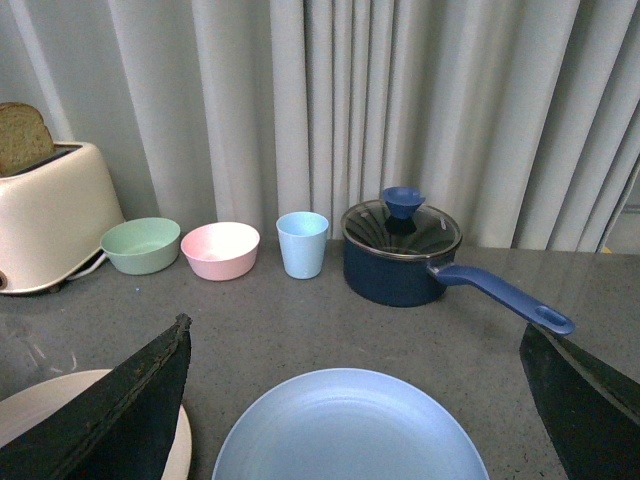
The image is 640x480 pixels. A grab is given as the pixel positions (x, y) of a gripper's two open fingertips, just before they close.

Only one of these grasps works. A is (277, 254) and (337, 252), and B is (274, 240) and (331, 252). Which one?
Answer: B

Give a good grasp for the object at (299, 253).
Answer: [[276, 251], [332, 248]]

